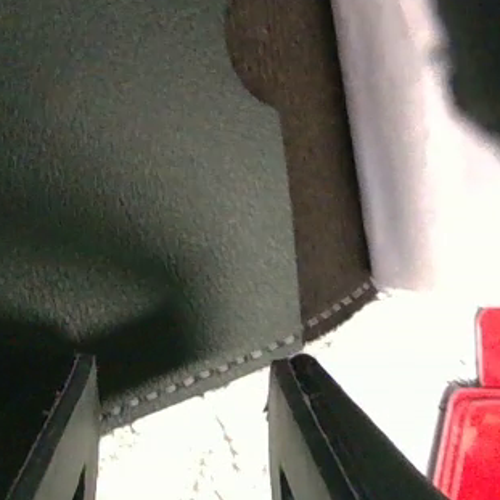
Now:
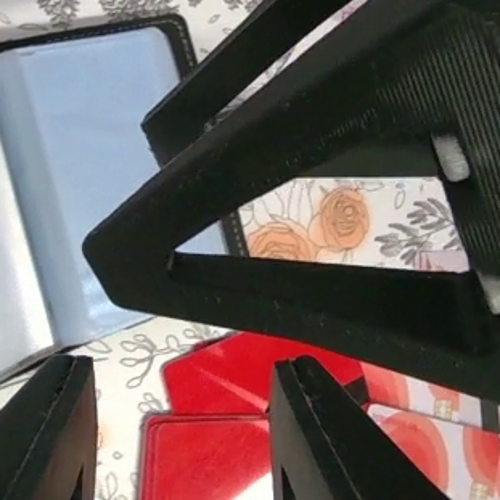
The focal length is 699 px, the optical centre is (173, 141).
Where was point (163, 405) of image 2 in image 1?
[473, 377]
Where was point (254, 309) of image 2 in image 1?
moved
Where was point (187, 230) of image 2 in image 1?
moved
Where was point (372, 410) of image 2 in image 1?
out of view
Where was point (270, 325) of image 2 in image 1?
moved
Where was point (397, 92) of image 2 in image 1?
moved
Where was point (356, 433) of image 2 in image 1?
on the gripper
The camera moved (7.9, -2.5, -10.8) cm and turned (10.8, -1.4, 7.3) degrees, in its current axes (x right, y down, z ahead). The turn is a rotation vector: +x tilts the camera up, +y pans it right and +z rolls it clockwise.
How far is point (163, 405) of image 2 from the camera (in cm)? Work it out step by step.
Same point in image 1: (473, 377)
Lens distortion: small
Without the rotation = (473, 377) rotated by (-10.8, 1.4, -7.3) degrees = (559, 492)
Shift in x = 559 - 163 = 396 px
Pixels from centre = 559 - 173 = 386 px
Depth = (focal length × move right - pixels from centre × move ahead) / shift = (699 × 7.9 - 386 × (-10.8)) / 396 = (5522.1 - (-4168.8)) / 396 = 9690.9 / 396 = 24.5 cm
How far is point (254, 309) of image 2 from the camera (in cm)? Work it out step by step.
Same point in image 1: it moved, so can't triangulate
Depth ≈ 11.2 cm
